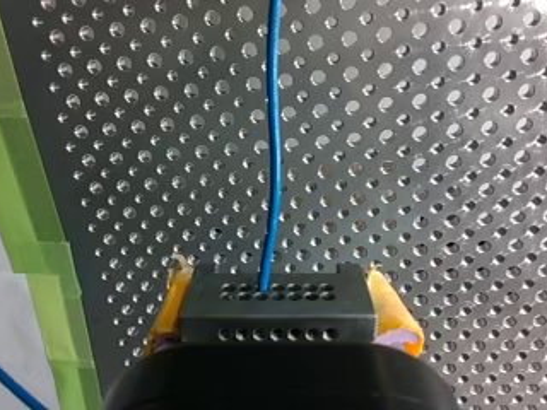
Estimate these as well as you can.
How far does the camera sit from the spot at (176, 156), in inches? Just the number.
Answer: 13.7
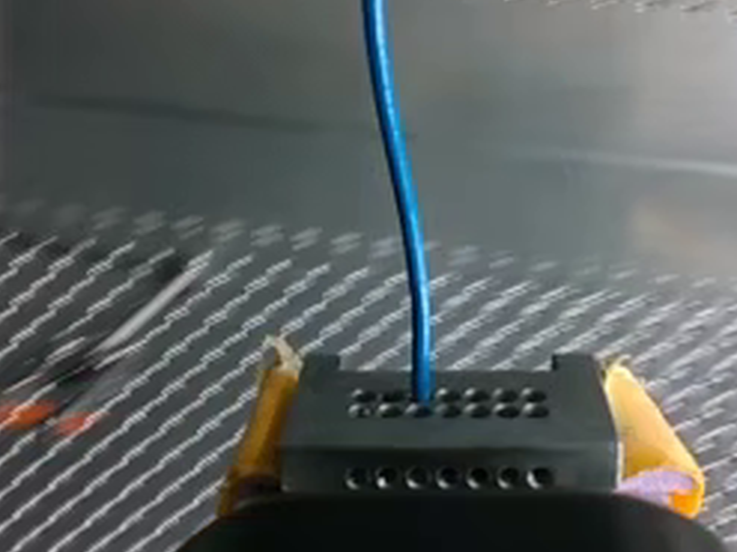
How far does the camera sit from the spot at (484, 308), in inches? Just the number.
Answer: 17.8
